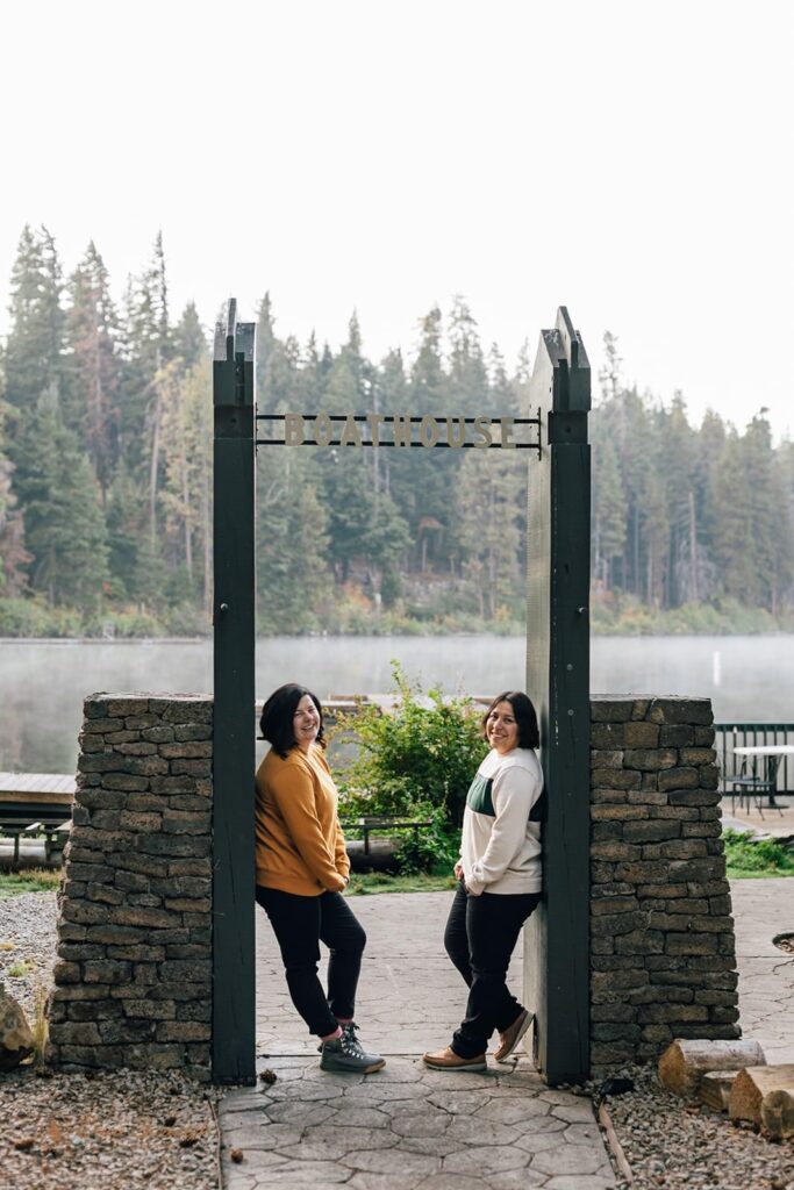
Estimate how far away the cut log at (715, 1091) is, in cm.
494.5
